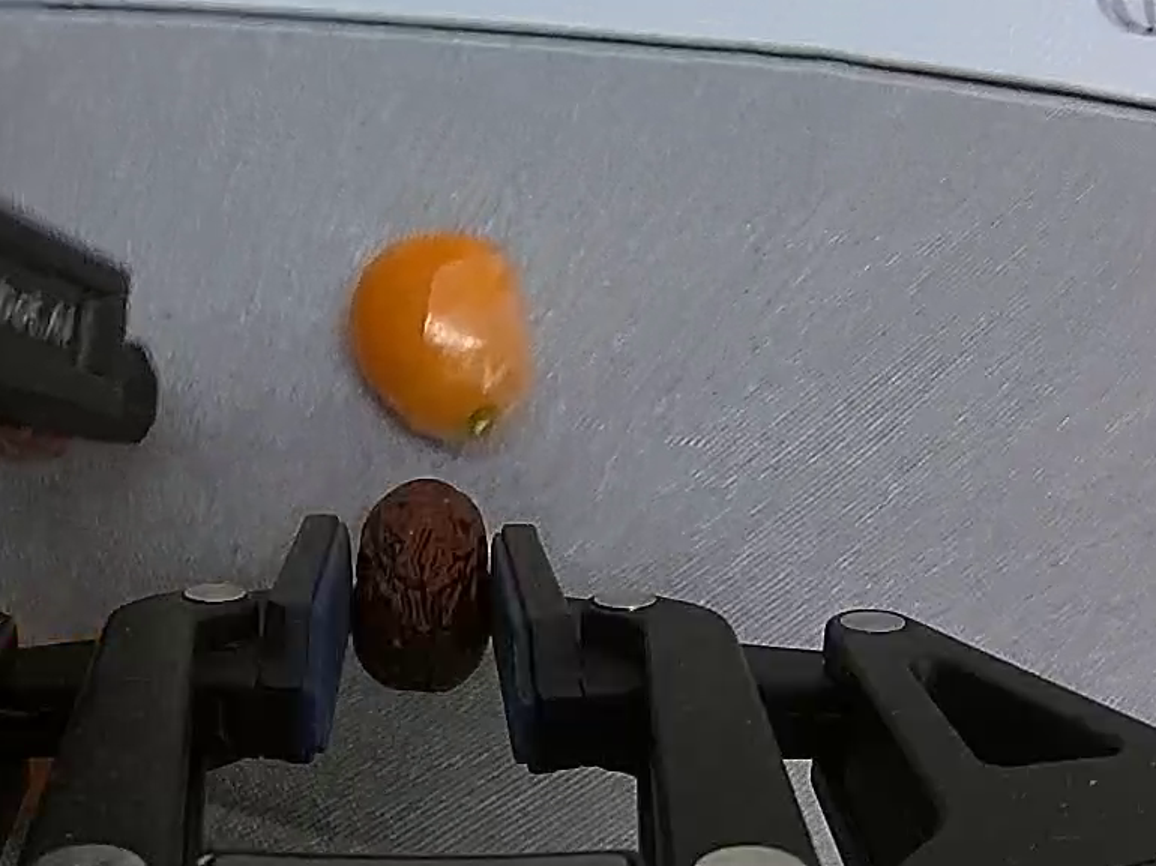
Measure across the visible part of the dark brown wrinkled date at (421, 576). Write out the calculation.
Actual size ≈ 2.8 cm
Opposite edges: (421, 479), (421, 692)
Size in pixels = 692 - 479 = 213 px
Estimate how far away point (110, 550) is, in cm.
21.2
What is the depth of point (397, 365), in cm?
21.0
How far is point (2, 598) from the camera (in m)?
0.206
